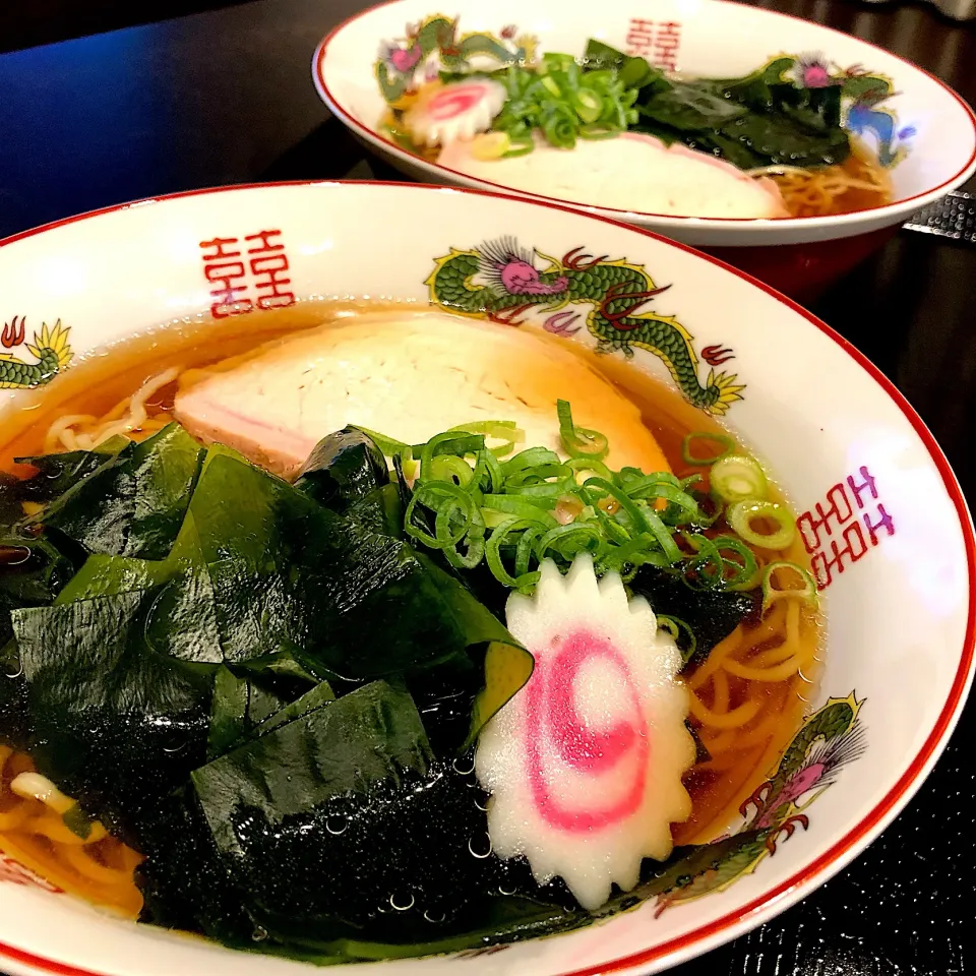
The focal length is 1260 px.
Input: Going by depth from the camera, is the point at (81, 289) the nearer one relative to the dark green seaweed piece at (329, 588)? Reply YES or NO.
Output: NO
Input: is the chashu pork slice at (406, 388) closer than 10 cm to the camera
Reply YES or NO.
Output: NO
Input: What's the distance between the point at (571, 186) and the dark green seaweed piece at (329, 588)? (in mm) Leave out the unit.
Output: 163
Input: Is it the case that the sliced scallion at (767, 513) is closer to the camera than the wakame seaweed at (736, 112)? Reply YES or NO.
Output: YES
